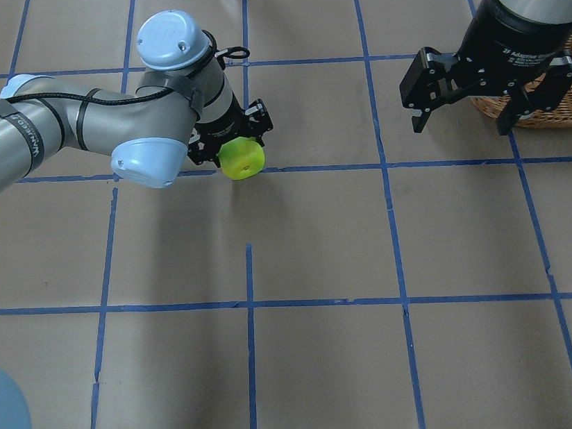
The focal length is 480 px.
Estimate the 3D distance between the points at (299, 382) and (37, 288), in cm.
45.3
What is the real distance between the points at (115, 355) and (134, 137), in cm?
41.4
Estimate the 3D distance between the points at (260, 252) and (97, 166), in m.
0.345
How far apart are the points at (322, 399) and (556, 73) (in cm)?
53.0
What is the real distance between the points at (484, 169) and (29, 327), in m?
0.823
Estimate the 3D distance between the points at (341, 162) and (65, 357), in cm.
56.9
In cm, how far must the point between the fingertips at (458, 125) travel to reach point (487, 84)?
9.1
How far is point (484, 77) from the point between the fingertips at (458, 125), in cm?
9.4
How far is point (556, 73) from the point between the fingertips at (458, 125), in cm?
10.5
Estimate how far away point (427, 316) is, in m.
0.765
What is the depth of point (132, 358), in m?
0.765
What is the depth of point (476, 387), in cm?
71.9
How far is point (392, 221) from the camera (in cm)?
83.1
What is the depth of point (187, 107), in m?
0.543
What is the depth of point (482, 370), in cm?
72.6
